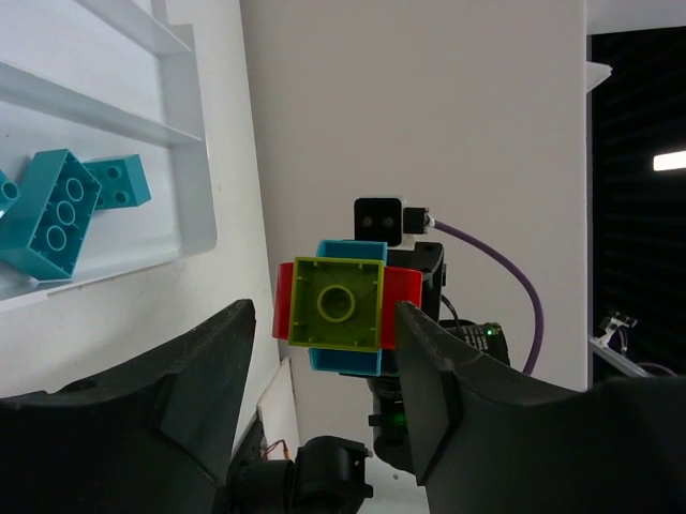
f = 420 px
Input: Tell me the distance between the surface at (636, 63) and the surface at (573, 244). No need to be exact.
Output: roughly 330 cm
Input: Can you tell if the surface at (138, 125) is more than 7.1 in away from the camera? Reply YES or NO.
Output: YES
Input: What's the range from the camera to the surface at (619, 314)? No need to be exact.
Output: roughly 147 cm
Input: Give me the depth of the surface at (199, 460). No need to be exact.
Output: roughly 9 cm
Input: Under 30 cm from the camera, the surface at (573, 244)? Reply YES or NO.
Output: NO
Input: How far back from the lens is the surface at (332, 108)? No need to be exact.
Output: roughly 70 cm
